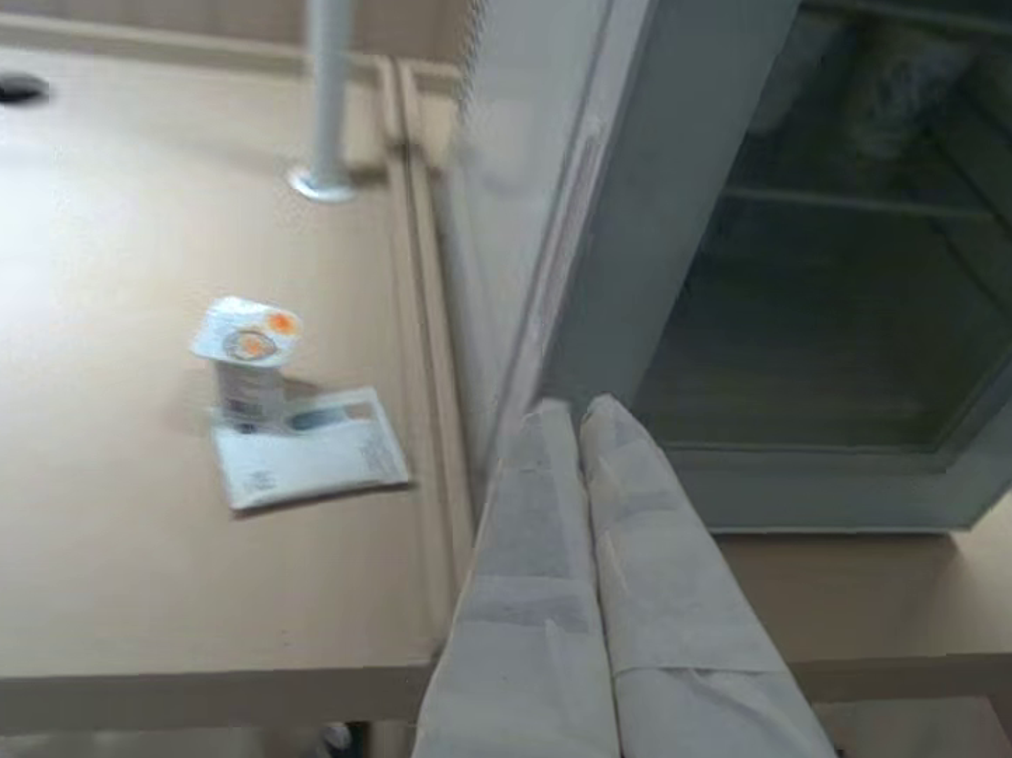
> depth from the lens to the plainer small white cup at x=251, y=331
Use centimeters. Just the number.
60.5
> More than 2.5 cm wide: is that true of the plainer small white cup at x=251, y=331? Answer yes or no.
Yes.
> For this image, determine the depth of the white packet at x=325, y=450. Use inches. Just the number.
24.5
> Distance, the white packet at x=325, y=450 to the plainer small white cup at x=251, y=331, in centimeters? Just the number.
9.3
